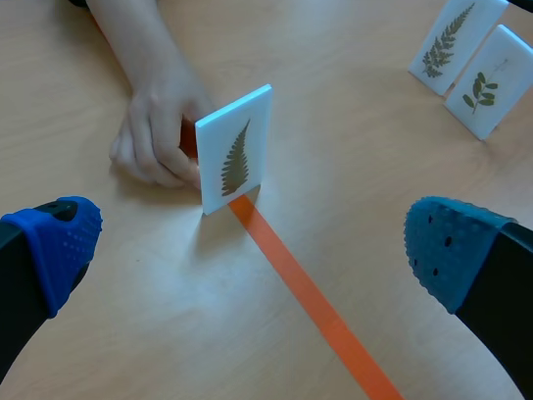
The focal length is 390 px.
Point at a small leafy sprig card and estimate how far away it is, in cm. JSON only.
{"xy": [472, 10], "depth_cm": 37.6}
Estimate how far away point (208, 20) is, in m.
0.490
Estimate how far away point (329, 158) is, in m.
0.371
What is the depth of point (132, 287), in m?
0.289
